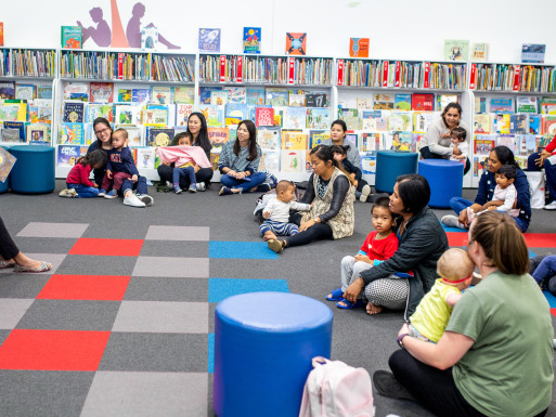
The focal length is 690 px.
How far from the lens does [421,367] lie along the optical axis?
9.55 ft

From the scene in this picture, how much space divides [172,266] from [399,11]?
17.7 feet

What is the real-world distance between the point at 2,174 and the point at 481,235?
15.2 feet

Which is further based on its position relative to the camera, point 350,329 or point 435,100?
point 435,100

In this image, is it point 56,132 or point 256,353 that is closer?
point 256,353

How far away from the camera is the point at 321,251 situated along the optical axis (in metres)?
5.59

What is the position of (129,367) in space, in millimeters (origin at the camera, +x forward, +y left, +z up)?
(3281, 706, -757)

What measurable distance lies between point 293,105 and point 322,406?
22.2ft

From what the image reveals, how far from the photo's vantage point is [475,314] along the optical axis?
102 inches

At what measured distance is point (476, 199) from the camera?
678 cm

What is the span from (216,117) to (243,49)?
93cm

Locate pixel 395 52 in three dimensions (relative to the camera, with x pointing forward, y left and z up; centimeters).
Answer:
(900, -151, 202)

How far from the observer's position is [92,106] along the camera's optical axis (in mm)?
8689

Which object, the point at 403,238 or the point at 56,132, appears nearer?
the point at 403,238

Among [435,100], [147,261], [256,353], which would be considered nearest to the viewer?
[256,353]

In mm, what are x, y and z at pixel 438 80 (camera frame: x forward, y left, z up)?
(8866, -2030, 1623)

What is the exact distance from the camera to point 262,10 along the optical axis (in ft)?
28.6

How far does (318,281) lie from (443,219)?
2.47 metres

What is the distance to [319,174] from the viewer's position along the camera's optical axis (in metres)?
5.87

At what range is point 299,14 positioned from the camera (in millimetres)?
8771

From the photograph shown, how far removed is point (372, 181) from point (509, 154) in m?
2.68

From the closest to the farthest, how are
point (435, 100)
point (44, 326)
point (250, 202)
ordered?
point (44, 326)
point (250, 202)
point (435, 100)

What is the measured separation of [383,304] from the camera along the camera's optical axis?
4146 mm
